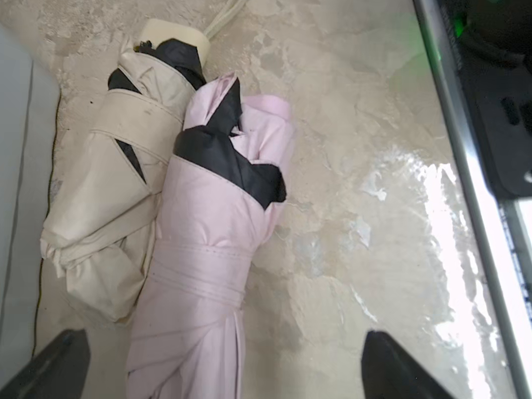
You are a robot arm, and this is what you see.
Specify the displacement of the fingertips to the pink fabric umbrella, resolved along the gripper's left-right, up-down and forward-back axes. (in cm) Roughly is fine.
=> left: 0 cm, then up: 0 cm, then forward: 8 cm
